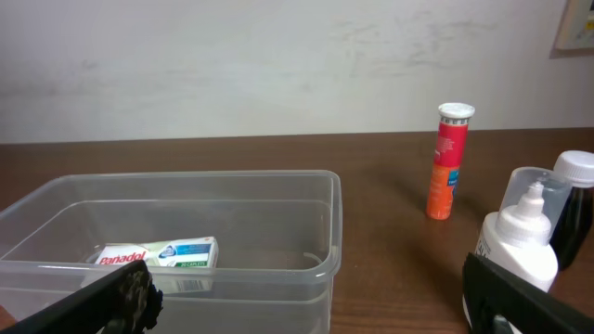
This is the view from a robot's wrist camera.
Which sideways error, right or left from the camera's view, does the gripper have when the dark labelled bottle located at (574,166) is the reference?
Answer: left
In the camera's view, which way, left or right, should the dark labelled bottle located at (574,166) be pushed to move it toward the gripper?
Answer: left
